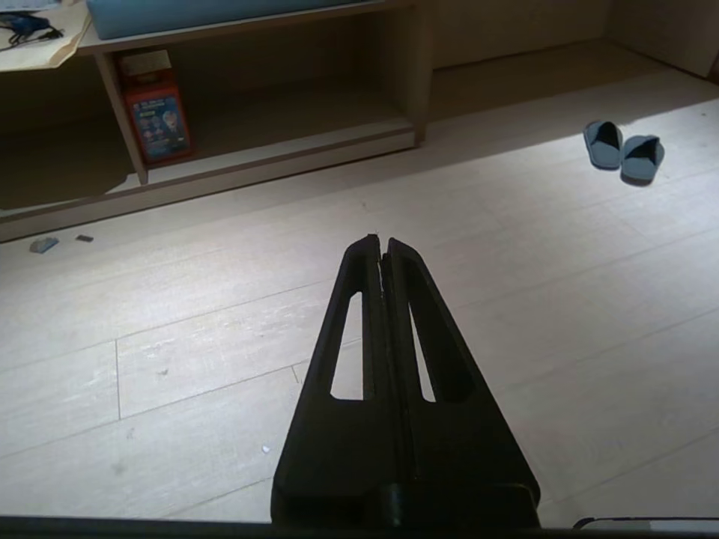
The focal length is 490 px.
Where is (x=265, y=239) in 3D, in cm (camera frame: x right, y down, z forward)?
(-23.3, -7.6, 119.9)

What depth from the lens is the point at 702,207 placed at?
128.5 centimetres

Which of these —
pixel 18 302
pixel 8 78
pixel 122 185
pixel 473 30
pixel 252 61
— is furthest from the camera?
pixel 473 30

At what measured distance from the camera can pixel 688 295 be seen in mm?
1052

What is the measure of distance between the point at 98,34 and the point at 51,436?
0.84 m

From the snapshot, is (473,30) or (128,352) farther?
(473,30)

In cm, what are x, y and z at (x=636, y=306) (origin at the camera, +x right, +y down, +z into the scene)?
(57.2, 7.6, 102.7)

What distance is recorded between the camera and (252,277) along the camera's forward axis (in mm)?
1097

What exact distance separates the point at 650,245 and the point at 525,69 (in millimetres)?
1082

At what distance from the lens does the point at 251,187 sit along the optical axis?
1371 mm

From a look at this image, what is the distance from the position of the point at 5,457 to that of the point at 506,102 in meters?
1.73

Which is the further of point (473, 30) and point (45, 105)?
point (473, 30)

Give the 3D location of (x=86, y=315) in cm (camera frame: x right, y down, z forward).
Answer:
(-58.5, 9.8, 101.3)

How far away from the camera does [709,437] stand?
80.9 centimetres

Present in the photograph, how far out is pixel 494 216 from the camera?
49.68 inches

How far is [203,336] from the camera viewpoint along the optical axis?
3.181ft

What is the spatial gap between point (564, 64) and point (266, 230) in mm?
1494

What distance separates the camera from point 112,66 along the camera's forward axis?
1.12 m

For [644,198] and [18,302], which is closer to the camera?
[18,302]

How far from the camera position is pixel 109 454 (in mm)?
786

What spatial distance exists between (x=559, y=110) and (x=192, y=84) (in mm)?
1247

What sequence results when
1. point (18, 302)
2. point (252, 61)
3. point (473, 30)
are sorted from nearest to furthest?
point (18, 302), point (252, 61), point (473, 30)

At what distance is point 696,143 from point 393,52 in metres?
0.97
